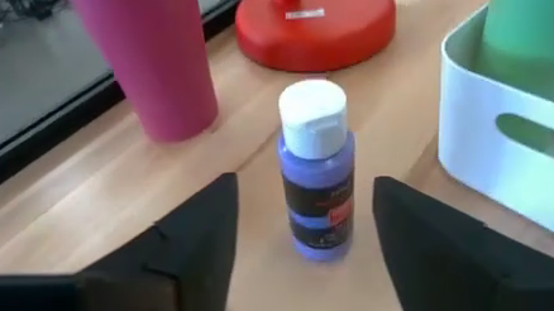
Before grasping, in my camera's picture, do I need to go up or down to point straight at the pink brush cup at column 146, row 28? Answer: up
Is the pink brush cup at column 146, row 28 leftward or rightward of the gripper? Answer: left
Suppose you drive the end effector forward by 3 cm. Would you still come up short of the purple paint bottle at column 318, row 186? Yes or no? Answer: Yes.
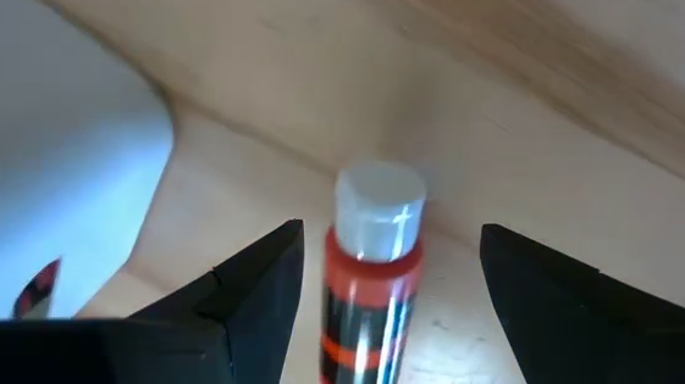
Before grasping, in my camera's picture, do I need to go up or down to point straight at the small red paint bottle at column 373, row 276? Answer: down
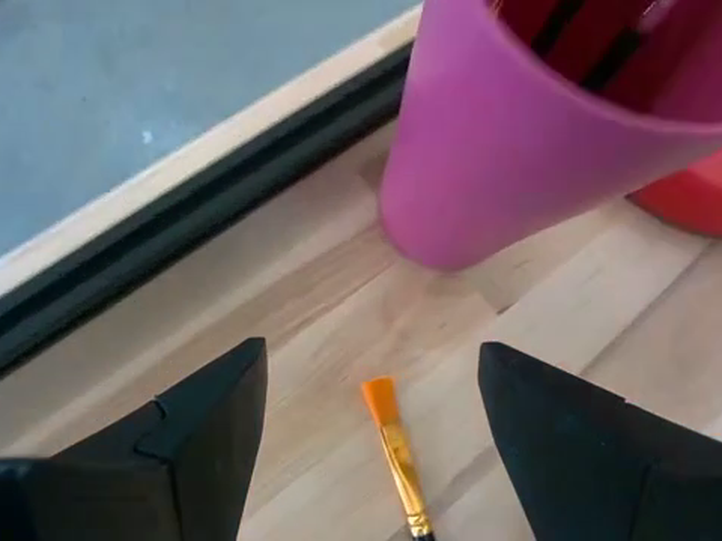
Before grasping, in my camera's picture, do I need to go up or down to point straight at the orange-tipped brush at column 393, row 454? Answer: down
